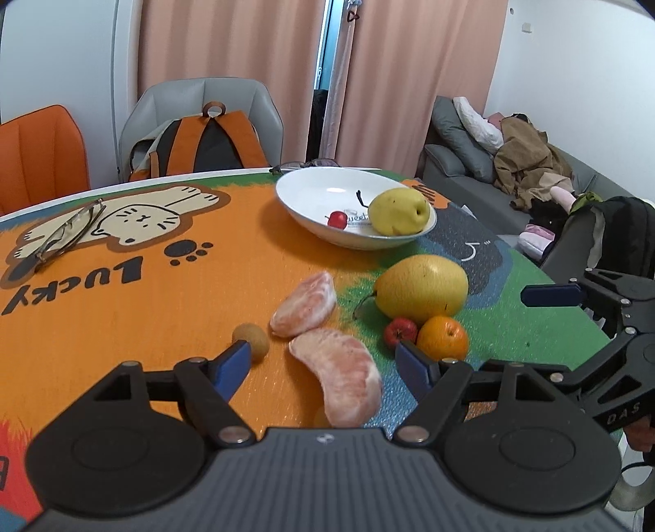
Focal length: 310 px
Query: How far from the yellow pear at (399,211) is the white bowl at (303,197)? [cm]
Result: Looks like 13.5 cm.
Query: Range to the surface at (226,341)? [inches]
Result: 8.5 in, roughly.
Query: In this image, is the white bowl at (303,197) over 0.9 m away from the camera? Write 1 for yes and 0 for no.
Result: 0
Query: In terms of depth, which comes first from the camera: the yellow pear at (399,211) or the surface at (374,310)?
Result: Closer: the surface at (374,310)
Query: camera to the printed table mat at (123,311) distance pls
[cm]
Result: 21.7 cm from the camera.
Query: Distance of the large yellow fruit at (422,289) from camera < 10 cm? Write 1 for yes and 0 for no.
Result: 0
